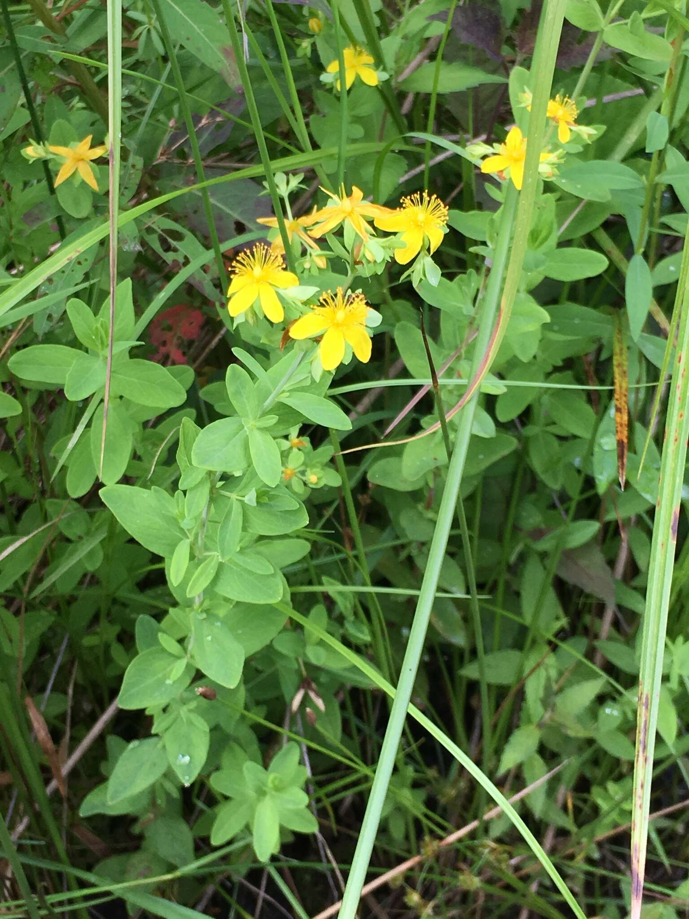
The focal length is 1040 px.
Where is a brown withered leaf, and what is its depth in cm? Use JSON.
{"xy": [46, 743], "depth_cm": 36.8}
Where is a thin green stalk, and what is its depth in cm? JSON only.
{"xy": [363, 565], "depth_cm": 36.7}
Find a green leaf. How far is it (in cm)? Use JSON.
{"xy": [447, 78], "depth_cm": 38.9}
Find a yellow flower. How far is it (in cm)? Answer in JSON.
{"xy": [336, 327], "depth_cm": 29.3}
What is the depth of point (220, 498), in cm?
32.3
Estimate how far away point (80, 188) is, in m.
0.379
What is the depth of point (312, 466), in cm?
35.5
